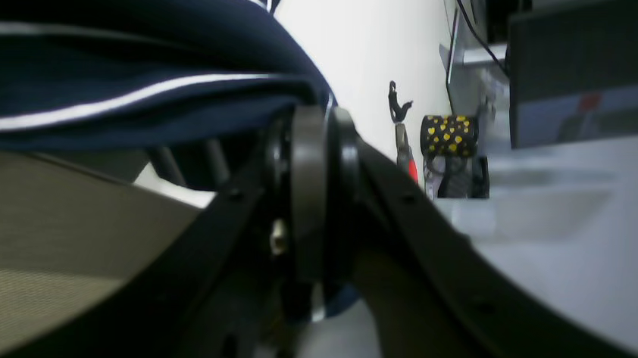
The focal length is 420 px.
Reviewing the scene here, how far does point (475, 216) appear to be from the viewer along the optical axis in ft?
2.807

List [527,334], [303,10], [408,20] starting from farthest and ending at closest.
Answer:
1. [408,20]
2. [303,10]
3. [527,334]

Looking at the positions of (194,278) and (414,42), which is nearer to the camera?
(194,278)

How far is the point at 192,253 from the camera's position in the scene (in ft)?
0.230

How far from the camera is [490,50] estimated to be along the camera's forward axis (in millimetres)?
1148

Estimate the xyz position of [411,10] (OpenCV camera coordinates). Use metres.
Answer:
(0.166, -0.302, 0.727)

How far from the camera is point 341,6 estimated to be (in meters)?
0.477

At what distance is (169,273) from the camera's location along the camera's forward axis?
2.56 inches

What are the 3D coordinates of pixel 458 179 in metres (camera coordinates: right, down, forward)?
(0.321, 0.001, 0.962)

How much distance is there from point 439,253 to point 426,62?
0.825 meters

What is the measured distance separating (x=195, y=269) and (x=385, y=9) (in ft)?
2.031

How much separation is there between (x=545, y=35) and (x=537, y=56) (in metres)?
0.064

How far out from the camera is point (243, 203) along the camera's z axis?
0.085 metres

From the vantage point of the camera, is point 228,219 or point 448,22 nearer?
point 228,219

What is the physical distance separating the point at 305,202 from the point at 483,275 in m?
0.044

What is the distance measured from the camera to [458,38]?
1070 millimetres

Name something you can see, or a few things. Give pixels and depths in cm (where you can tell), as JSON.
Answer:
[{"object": "dark monitor", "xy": [627, 47], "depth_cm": 84.1}, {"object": "T-shirt", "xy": [59, 17]}]

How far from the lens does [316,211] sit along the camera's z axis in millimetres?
97
